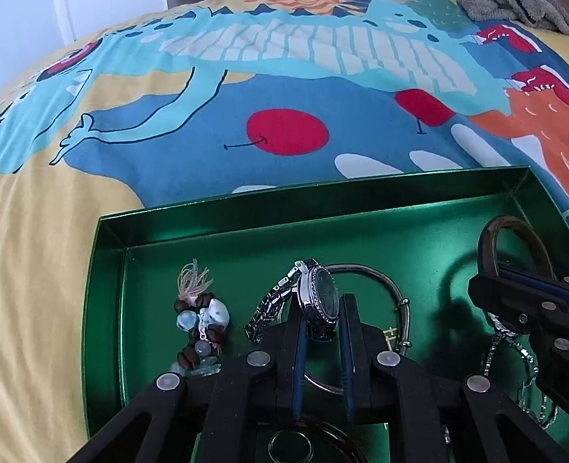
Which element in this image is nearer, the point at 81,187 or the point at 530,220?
the point at 530,220

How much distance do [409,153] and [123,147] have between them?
0.799 ft

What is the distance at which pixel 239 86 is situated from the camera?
0.878ft

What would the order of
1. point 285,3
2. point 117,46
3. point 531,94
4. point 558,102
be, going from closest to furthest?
1. point 558,102
2. point 531,94
3. point 117,46
4. point 285,3

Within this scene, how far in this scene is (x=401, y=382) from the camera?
0.217 ft

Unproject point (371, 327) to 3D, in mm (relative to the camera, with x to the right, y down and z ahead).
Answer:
(30, 33, 95)

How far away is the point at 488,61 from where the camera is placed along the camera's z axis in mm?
322

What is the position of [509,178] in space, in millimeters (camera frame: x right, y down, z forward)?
(168, -40, 171)

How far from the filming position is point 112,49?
0.411m

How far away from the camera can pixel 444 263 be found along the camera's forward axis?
159 millimetres

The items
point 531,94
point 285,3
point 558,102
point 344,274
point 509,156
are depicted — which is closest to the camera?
point 344,274

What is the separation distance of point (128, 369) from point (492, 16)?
739mm

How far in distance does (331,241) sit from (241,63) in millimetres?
251

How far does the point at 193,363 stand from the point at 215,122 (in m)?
0.191

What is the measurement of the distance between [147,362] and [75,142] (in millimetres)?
239

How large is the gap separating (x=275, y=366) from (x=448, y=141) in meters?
0.226

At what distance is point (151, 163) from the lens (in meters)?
0.215

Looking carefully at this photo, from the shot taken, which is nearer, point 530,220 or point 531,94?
point 530,220

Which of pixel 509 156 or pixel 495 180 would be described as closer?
pixel 495 180

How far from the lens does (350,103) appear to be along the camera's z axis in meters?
0.242

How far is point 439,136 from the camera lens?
8.50 inches

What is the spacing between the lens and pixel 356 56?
0.969 ft

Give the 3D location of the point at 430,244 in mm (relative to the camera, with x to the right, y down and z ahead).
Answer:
(90, 8, 166)
